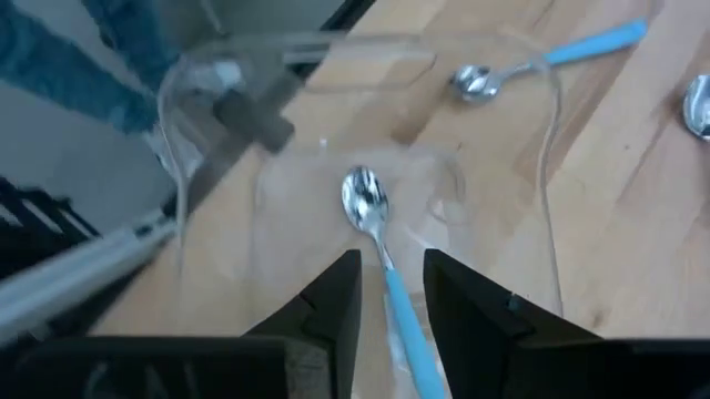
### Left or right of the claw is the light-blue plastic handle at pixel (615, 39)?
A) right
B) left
A

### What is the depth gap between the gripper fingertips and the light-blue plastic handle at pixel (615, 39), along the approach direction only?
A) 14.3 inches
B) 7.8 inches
B

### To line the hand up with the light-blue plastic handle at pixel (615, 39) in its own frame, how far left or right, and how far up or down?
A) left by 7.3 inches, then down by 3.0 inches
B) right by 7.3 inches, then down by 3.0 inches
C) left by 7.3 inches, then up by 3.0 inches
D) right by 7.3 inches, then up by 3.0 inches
D

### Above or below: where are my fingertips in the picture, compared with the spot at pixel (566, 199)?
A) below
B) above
A

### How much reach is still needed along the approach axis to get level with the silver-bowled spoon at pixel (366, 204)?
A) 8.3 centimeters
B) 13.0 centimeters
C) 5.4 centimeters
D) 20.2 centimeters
B

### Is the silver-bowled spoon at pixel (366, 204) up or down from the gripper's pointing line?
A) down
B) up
A

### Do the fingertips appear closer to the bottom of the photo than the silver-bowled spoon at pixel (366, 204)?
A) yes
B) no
A

